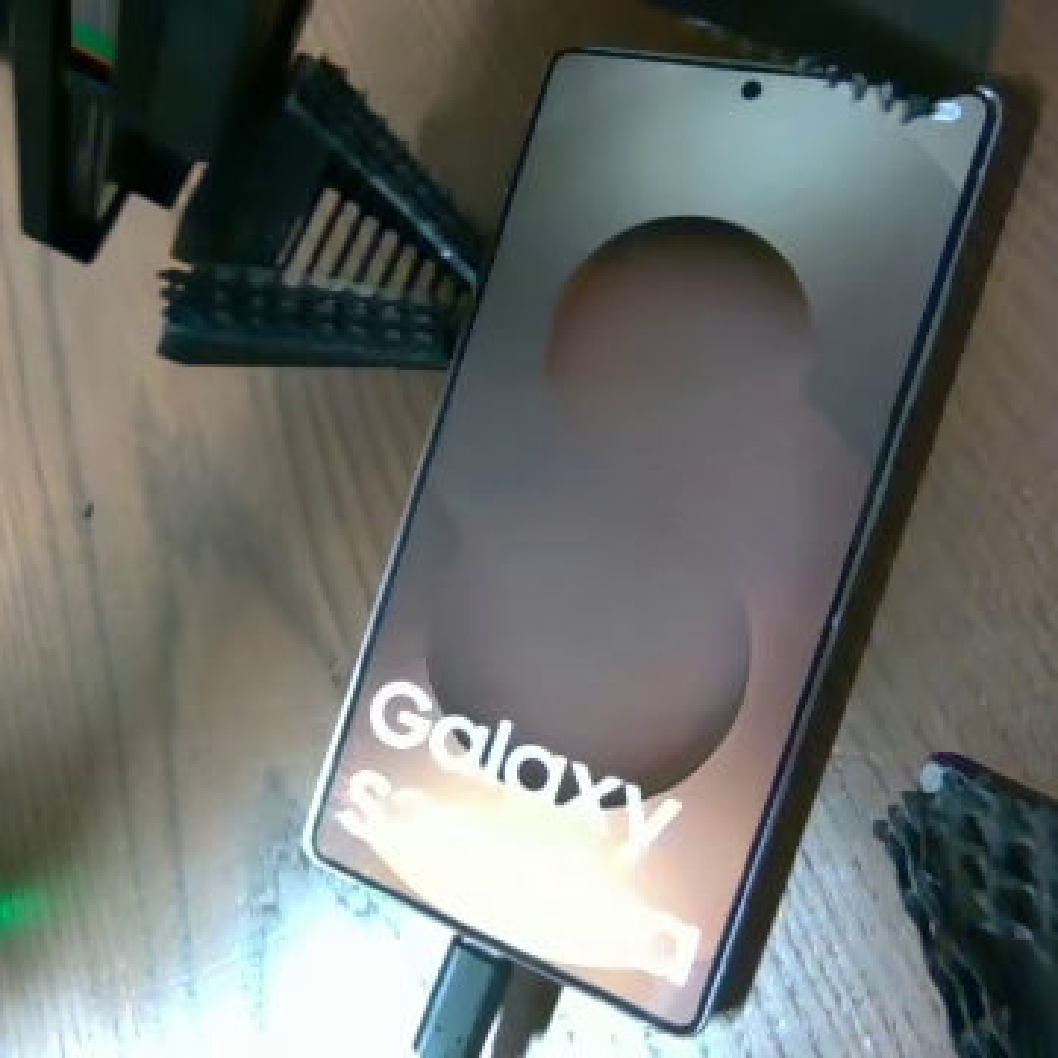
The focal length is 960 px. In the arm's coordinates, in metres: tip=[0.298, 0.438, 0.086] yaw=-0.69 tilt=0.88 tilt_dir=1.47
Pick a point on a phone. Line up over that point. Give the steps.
Phone: pixel (580, 733)
Going straight down, the gripper lands at: (663, 841)
Offset right in the picture: about -0.014 m
Offset up in the picture: about 0.018 m
Picture right, in the arm's axes = (cos(yaw), sin(yaw)) = (cos(-0.69), sin(-0.69)) = (0.771, -0.637)
Picture up, in the arm's axes = (-sin(yaw), cos(yaw)) = (0.637, 0.771)
Move = offset right * picture right + offset up * picture up = -0.014 * (0.771, -0.637) + 0.018 * (0.637, 0.771) = (0.001, 0.023) m
Target = tip + move = (0.298, 0.438) + (0.001, 0.023) = (0.299, 0.461) m
Length of the move = sqrt(0.001^2 + 0.023^2) = 0.023 m
Already lined up (within 0.02 m)? 0.023 >= 0.02, so no
